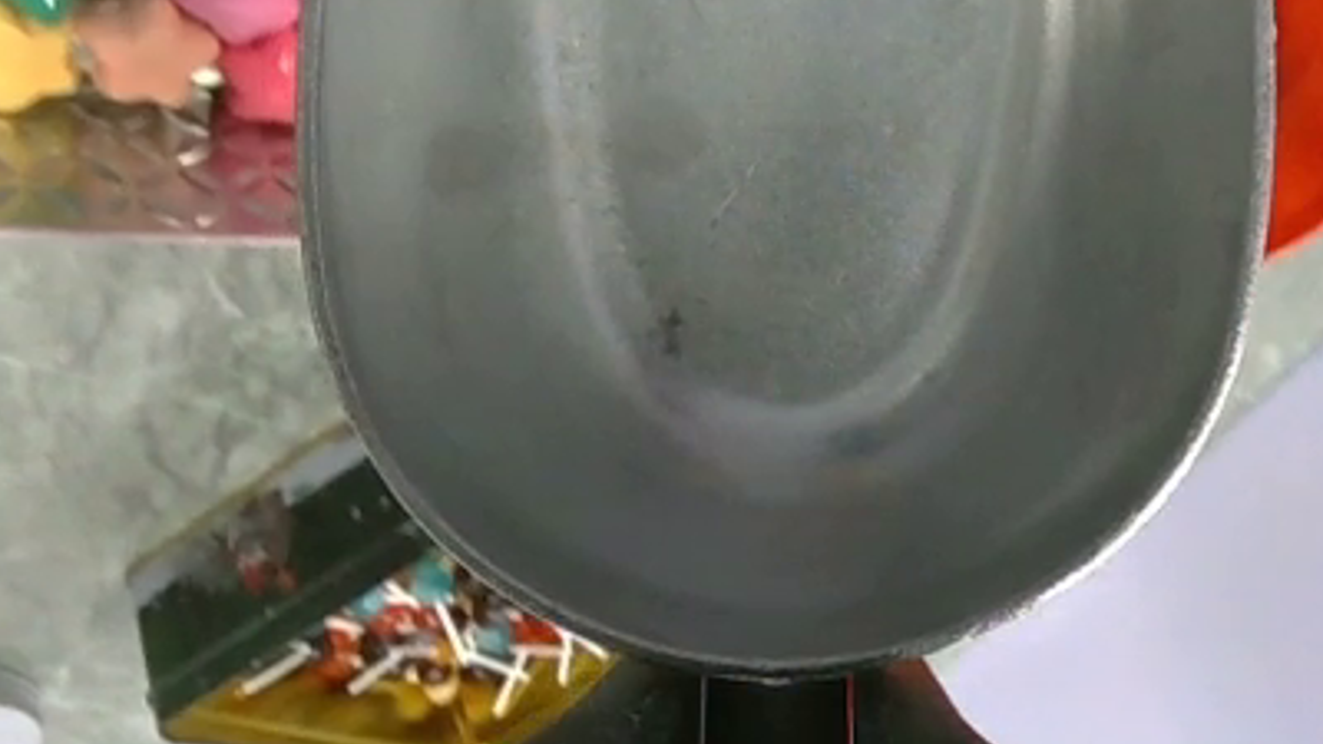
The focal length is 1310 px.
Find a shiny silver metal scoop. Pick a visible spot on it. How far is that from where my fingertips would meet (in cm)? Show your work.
Where the fingertips would meet: at (779, 637), depth ≈ 14.9 cm
Shiny silver metal scoop: at (788, 87), depth ≈ 13.1 cm
Ahead = object depth − fingertip depth = 13.1 − 14.9 = -1.8 cm
Right of the fingertips ≈ 0.2 cm
Down from the fingertips ≈ -5.8 cm
Distance = √(ahead² + right² + down²) = √((-1.8)² + 0.2² + (-5.8)²) = 6.1 cm
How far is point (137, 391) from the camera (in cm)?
34.3
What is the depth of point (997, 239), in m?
0.133
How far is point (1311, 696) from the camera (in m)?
0.686
